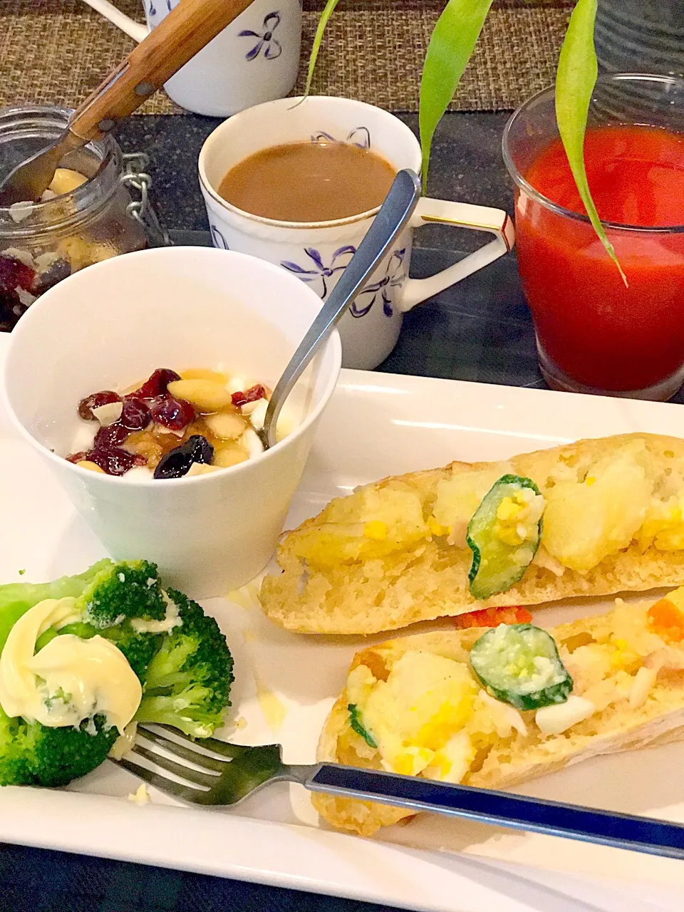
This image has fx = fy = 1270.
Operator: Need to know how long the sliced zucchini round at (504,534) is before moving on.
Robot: roughly 1.4 inches
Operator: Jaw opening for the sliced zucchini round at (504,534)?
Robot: roughly 0.8 inches
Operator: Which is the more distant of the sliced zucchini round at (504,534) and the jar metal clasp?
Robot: the jar metal clasp
